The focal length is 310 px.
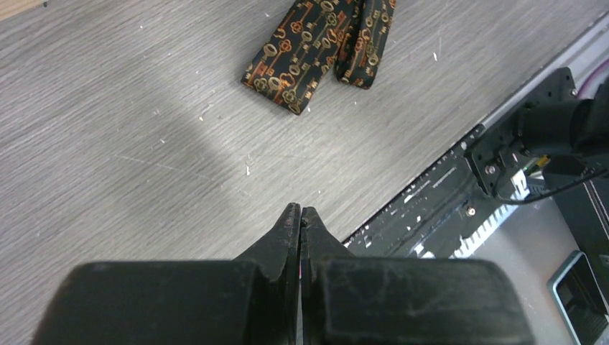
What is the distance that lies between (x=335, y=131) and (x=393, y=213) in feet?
0.36

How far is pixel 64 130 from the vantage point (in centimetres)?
21.8

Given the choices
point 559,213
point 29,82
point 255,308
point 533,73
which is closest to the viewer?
point 255,308

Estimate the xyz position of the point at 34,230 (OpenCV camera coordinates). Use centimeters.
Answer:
(-19.1, 4.0, 21.8)

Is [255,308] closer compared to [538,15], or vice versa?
[255,308]

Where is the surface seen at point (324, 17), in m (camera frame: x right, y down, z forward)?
(0.017, -0.134, 0.264)

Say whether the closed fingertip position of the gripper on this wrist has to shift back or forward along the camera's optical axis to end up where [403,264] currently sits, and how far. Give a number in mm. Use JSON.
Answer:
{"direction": "back", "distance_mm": 115}

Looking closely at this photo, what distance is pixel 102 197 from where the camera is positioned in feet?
0.76

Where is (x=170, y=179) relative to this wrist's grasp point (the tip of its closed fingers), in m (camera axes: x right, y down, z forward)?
(-0.104, -0.014, 0.098)

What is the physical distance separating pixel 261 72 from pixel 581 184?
15.67 inches

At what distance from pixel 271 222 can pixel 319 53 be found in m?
0.15

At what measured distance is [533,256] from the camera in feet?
1.39

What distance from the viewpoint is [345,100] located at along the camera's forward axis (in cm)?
29.6

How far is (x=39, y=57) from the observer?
208 millimetres

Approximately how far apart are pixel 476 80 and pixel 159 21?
332 mm

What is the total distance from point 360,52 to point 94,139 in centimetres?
22.6

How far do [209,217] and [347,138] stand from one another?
14.7 centimetres

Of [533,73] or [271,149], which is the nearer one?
[271,149]

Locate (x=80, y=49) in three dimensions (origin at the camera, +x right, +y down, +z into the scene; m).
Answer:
(-0.157, -0.088, 0.216)

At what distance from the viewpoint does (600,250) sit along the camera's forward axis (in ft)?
1.38

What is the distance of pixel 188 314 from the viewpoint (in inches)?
1.21

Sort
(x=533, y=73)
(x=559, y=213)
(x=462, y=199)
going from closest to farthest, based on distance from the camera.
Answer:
(x=462, y=199) → (x=533, y=73) → (x=559, y=213)

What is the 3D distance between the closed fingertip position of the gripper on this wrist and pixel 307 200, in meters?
0.14

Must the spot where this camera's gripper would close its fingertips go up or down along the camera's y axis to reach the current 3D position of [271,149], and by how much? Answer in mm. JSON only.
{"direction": "up", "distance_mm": 40}

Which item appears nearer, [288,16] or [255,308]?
[255,308]

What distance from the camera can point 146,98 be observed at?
23.4cm

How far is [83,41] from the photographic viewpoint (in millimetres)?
216
